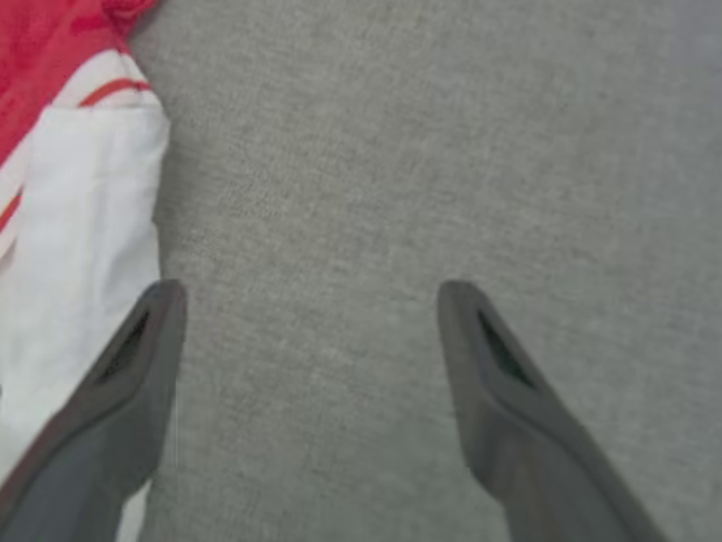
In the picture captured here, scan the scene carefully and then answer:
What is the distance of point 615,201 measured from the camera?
0.626ft

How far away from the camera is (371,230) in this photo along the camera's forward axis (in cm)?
17.8

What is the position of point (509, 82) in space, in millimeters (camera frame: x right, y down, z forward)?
(44, -56, 194)

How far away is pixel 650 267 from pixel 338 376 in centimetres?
9.4

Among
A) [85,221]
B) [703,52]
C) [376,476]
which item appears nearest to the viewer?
[85,221]

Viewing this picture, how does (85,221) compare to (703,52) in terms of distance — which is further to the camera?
(703,52)

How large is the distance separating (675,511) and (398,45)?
0.150 meters

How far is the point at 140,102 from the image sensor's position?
0.155 m

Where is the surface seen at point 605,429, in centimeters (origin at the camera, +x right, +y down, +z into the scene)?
(6.5, 4.2, 17.6)

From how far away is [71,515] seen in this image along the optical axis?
6.7 centimetres

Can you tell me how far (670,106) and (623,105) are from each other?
0.015 m

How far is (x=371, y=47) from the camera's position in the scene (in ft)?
0.623

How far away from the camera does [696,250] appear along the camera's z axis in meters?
0.192

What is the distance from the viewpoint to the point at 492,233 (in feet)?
0.601

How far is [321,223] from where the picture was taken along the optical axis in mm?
177

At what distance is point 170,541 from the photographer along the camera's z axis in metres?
0.158

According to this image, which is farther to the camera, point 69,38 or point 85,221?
point 69,38

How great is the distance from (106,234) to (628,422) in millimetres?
144

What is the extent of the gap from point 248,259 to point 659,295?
116 millimetres

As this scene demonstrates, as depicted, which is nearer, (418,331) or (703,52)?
(418,331)

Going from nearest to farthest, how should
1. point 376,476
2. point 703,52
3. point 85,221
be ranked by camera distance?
point 85,221, point 376,476, point 703,52

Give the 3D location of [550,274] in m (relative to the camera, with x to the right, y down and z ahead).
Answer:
(0.052, 0.001, 0.183)

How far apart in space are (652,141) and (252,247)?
0.404ft
